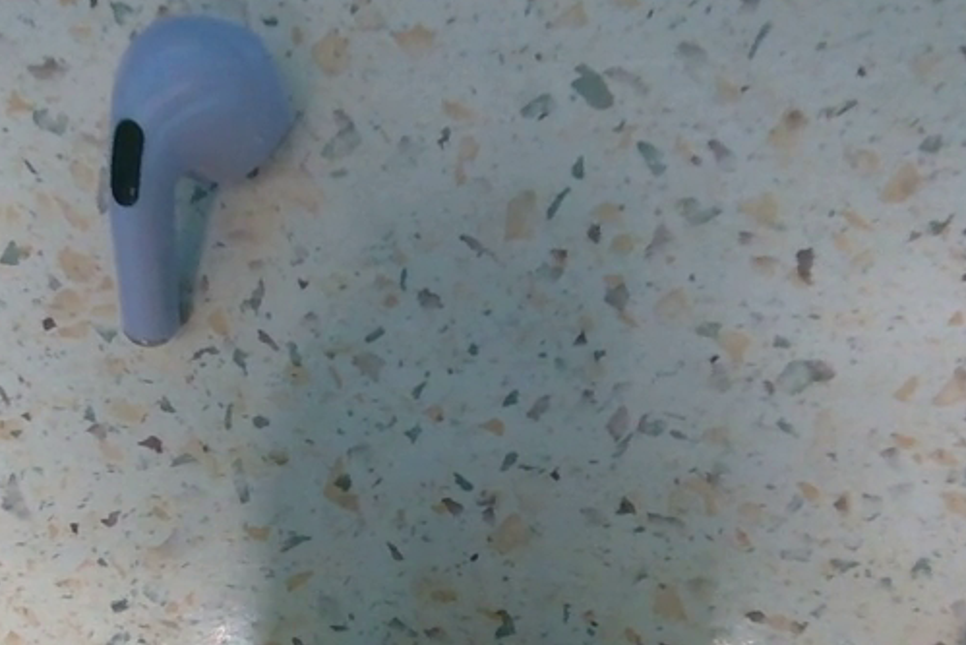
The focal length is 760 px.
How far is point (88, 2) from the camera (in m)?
0.081
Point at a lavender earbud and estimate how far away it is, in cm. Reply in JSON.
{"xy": [173, 150], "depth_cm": 7.4}
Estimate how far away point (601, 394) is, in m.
0.085
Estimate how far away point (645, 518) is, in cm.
8.7
